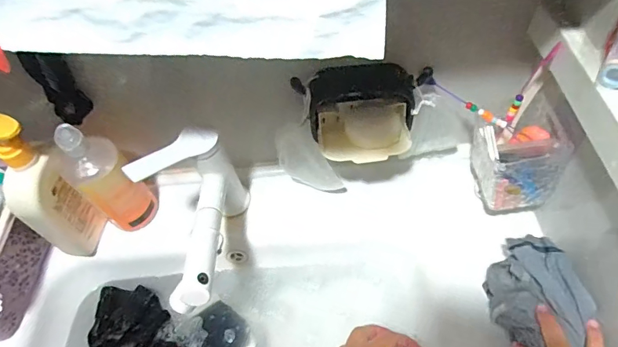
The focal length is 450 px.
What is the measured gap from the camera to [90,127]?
0.582 meters

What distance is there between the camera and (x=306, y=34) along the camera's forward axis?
11.10 inches

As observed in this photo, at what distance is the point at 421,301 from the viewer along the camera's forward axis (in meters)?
0.579

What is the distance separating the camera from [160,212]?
69.9 centimetres

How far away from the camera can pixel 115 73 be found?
581mm

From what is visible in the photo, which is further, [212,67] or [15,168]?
[212,67]

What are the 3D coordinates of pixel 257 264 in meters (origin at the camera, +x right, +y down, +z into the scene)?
(-0.075, 0.132, 0.655)

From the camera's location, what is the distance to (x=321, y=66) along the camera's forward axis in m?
0.529

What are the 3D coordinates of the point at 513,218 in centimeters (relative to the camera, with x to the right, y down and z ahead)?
(27.8, 6.0, 59.7)

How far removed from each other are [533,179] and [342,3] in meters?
0.356

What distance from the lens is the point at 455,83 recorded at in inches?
21.87

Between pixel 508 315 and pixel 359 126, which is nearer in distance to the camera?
pixel 508 315

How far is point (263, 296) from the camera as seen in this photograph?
2.108 ft

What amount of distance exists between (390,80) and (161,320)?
1.480 feet

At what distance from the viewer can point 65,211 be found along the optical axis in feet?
1.895

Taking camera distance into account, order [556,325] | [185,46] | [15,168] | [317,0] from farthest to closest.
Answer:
[15,168], [556,325], [185,46], [317,0]

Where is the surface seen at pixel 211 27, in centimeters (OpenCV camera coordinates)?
(-6.2, -9.4, 29.0)

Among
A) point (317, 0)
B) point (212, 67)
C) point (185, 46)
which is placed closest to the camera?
point (317, 0)

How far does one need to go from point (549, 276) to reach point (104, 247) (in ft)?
1.936

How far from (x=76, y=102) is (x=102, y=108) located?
0.032 meters

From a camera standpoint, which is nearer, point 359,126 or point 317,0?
point 317,0

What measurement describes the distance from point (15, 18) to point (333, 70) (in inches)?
12.57

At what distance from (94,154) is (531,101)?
537mm
